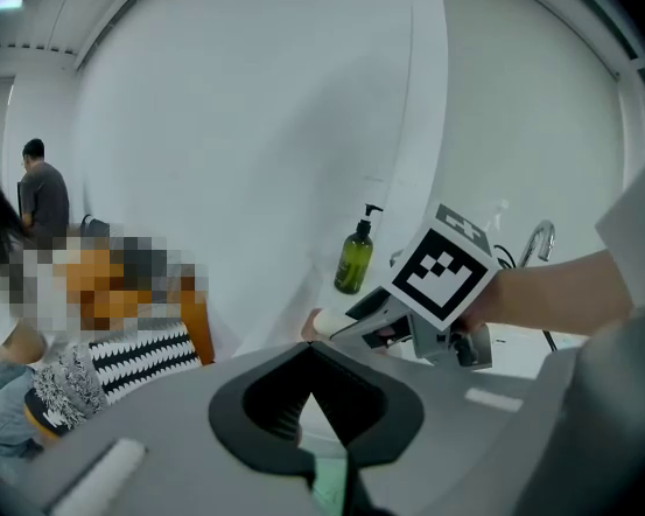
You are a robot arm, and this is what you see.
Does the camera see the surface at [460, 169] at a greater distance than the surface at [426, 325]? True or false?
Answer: True.
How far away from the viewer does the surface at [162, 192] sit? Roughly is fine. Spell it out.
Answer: Four hundred eighty-nine millimetres.
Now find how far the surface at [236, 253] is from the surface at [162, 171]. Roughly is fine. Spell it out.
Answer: Four hundred fifty-three millimetres.
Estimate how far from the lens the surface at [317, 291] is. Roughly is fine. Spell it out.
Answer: Three hundred fifty millimetres.
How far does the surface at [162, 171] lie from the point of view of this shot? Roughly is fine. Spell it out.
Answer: Four hundred sixty-three millimetres.
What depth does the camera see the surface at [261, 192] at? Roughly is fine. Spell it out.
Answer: Four hundred twenty-four millimetres.
